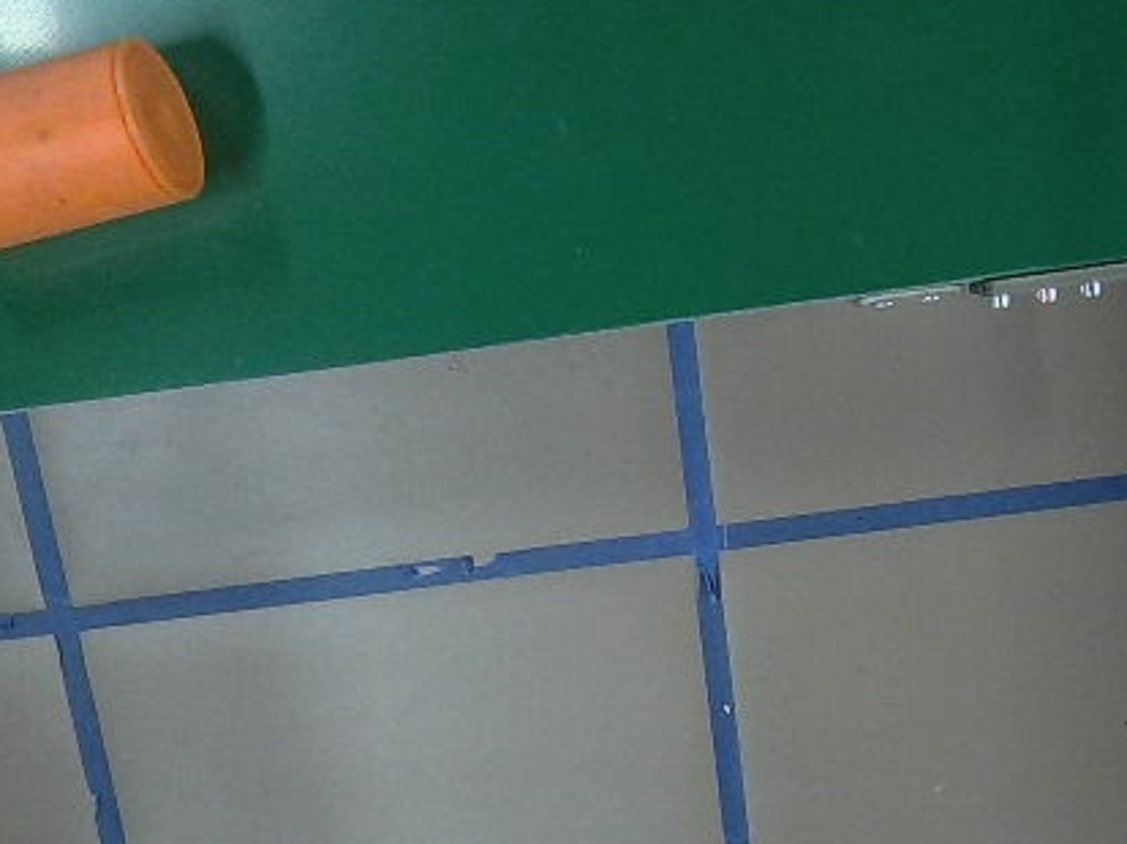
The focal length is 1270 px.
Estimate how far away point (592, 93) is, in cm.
37.6
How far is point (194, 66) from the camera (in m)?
0.38
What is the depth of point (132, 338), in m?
0.39
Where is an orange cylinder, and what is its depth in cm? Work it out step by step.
Pixel: (69, 142)
Edge pixels: (4, 75), (47, 235)
Span in pixels = √((47 - 4)² + (235 - 75)²) = 166 px
Physical span ≈ 4.5 cm
Depth = focal length × physical span / span in pixels = 1270 × 4.5 / 166 = 34.4 cm
